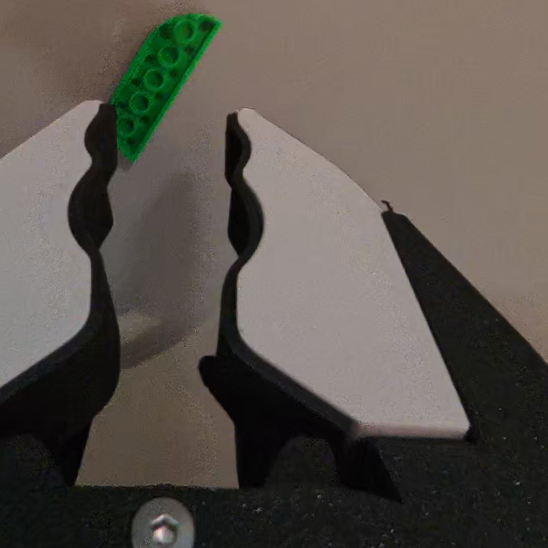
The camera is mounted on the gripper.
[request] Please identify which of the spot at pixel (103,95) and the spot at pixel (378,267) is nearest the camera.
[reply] The spot at pixel (378,267).
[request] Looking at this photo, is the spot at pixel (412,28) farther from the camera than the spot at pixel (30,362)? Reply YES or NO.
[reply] YES.
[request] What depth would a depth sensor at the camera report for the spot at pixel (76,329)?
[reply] ~7.1 cm.
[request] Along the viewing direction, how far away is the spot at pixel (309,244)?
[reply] ~9.0 cm.
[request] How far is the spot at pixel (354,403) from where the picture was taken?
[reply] ~7.2 cm.
